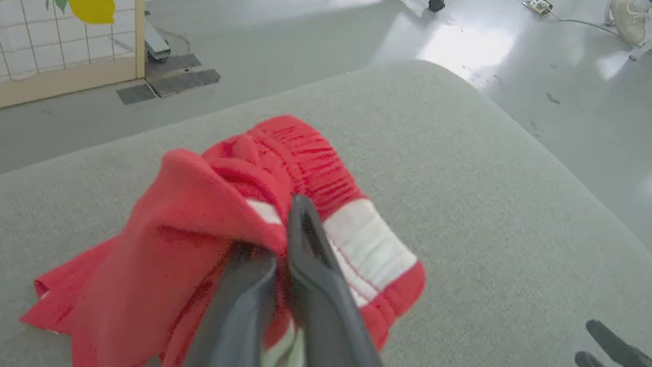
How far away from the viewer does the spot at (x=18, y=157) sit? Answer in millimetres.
Somewhere near 640mm.
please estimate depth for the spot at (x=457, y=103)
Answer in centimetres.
The camera is 57.6cm from the spot at (x=457, y=103).
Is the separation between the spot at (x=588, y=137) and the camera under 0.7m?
nope
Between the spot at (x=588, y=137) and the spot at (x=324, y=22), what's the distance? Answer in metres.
0.945m
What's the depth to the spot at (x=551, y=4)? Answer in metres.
2.028m.
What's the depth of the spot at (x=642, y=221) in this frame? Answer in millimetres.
The depth is 1241mm.
